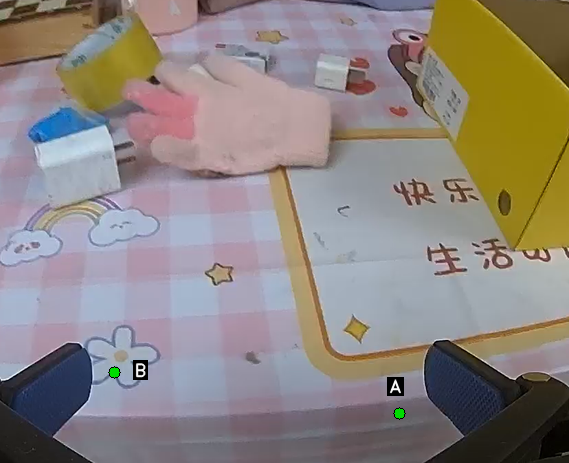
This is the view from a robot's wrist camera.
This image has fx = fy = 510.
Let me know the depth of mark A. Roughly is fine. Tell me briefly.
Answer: Looking through the camera, mark A is about 10 inches away.
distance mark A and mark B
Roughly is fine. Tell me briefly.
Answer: The actual distance between mark A and mark B is close to 6 inches.
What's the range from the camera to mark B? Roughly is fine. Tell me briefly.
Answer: From the viewpoint of this photo, mark B is 10 inches away.
